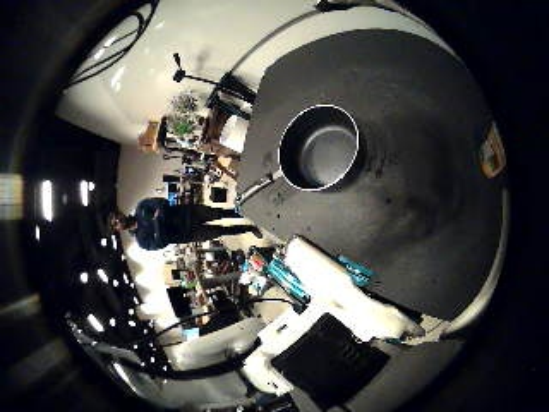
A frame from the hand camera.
far object the saucepan at [318, 146] vs the point at [201, 299]:
the point at [201, 299]
range the point at [162, 134] to the saucepan at [318, 146]:
2.306 metres
depth margin the point at [162, 134] over the point at [354, 210]:
1.190 metres
Euclidean distance the point at [354, 210] to the point at [266, 105]:
0.581 metres
